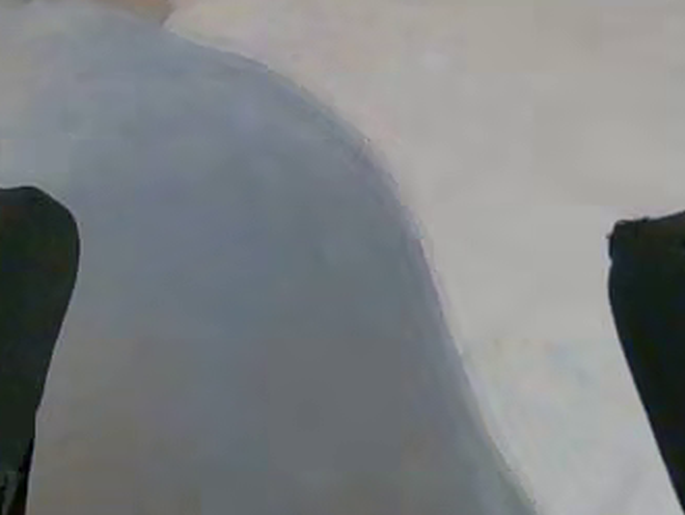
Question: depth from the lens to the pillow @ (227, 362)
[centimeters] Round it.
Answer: ~19cm

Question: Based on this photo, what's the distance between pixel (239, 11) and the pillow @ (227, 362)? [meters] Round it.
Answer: ~0.68m

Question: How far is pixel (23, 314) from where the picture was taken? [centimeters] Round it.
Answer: ~8cm

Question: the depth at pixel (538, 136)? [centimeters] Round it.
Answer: ~60cm

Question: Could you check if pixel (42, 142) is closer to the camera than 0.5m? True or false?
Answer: true

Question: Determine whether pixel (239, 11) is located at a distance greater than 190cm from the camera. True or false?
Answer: false

